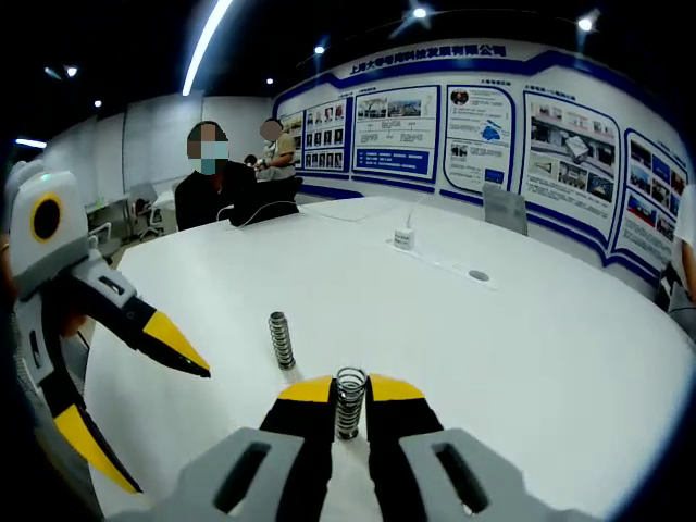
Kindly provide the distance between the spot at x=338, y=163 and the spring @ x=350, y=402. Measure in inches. 128.3 inches
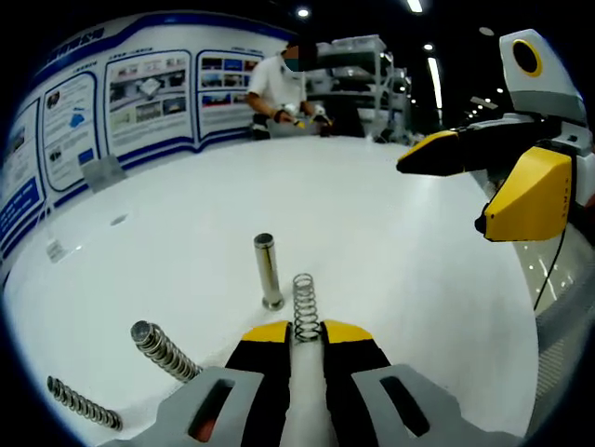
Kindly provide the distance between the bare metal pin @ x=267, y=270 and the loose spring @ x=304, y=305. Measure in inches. 1.7 inches
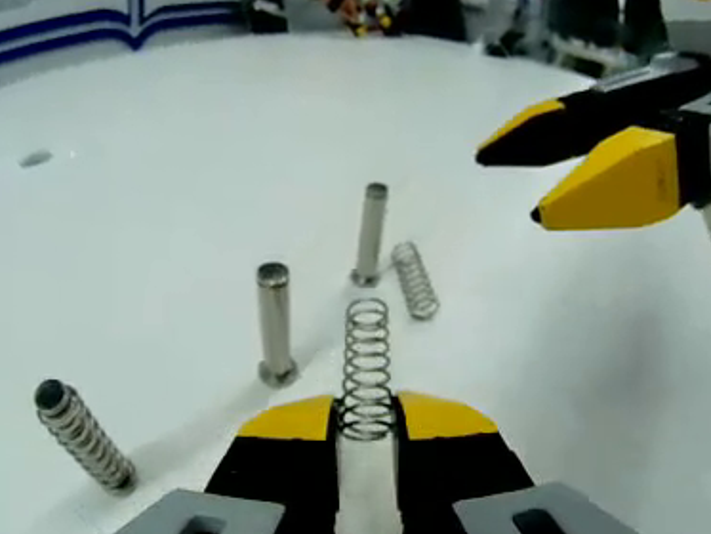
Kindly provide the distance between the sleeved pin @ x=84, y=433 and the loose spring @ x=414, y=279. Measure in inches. 6.9 inches
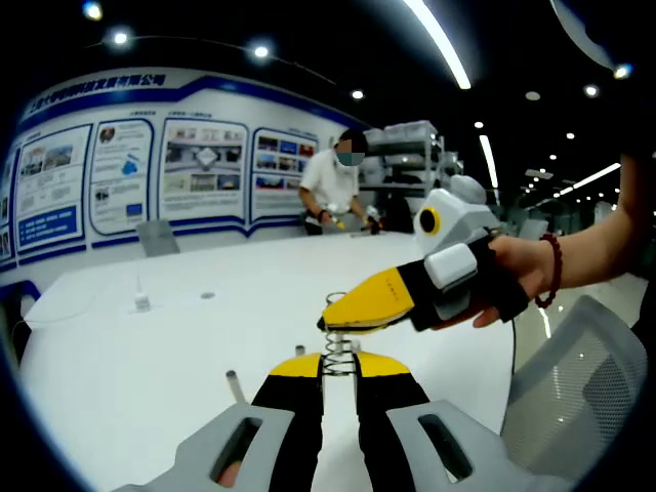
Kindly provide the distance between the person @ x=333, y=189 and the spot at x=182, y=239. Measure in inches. 60.5 inches
